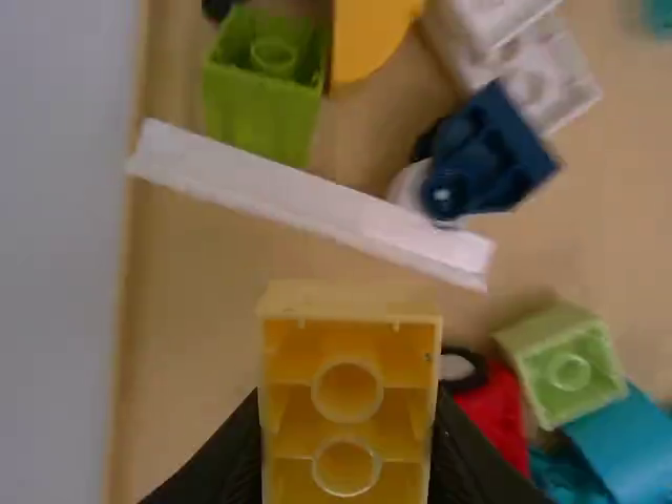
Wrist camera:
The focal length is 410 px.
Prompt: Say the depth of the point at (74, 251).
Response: 0.151 metres

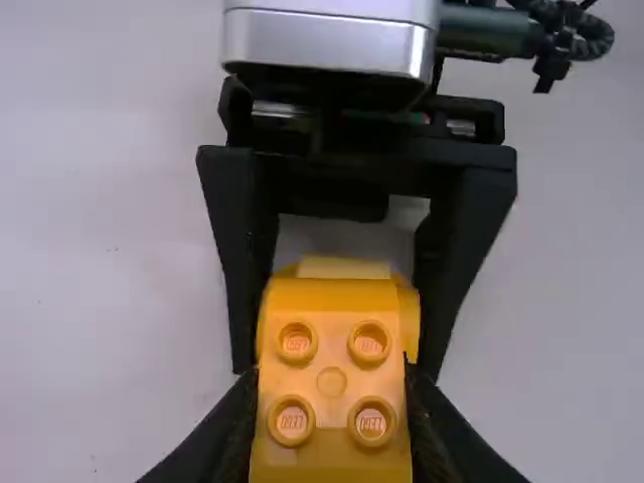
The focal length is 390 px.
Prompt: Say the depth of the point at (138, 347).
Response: 0.161 metres

